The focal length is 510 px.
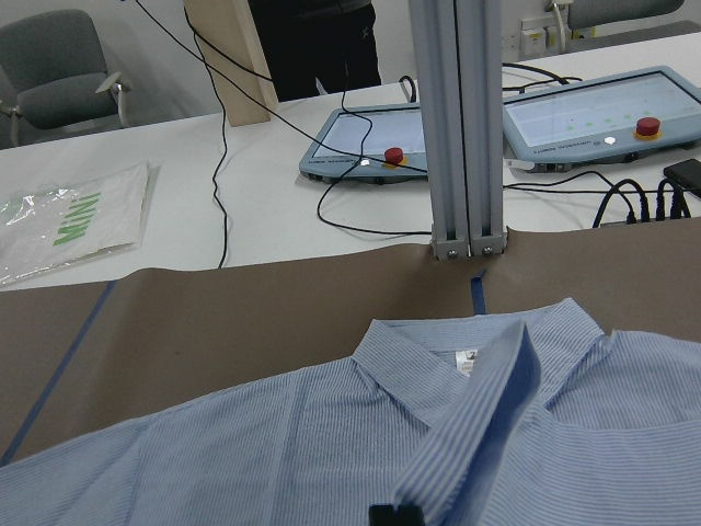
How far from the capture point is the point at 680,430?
1.072 ft

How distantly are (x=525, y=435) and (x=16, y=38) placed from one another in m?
2.460

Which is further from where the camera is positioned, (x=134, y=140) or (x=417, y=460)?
(x=134, y=140)

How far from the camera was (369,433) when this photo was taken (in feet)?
1.218

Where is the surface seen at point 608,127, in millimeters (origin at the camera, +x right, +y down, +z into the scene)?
(381, -198, 751)

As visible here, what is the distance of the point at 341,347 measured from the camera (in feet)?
1.438

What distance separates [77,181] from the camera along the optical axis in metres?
1.050

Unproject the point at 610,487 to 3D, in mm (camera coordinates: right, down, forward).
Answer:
(159, 139, 310)

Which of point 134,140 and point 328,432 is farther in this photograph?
point 134,140

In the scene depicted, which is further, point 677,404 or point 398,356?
point 398,356

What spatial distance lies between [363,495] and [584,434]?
0.153 meters

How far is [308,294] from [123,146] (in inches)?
33.51

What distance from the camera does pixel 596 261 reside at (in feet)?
1.488

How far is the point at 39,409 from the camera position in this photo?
1.489 feet

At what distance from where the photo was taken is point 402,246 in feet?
1.694

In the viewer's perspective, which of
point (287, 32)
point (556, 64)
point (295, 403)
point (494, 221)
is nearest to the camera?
point (295, 403)

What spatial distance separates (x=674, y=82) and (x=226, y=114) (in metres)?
0.832

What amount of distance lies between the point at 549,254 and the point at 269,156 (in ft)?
2.068

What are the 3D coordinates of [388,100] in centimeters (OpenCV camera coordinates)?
(7.4, -32.6, 102.5)

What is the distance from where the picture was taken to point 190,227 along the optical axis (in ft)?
2.732

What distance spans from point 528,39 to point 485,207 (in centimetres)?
204.3

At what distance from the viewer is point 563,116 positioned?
79.8 cm

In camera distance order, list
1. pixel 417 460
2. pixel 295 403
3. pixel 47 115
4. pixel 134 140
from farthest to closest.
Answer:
pixel 47 115 > pixel 134 140 > pixel 295 403 > pixel 417 460
